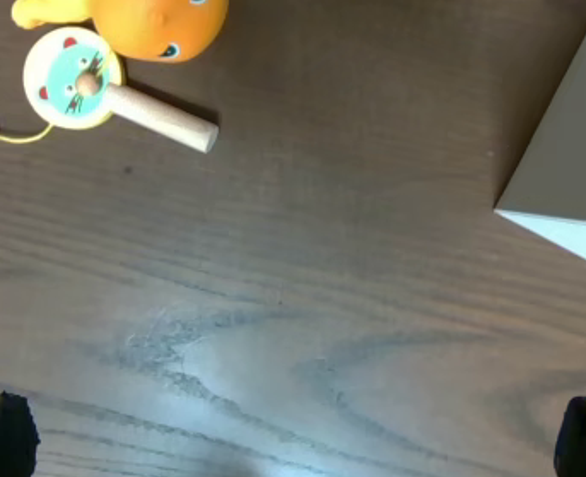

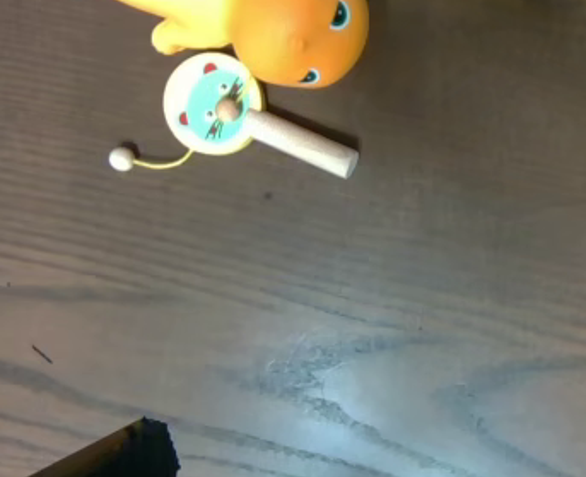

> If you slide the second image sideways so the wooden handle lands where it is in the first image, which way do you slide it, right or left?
left
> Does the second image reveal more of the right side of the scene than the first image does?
no
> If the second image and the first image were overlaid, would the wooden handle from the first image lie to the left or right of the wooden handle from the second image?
left
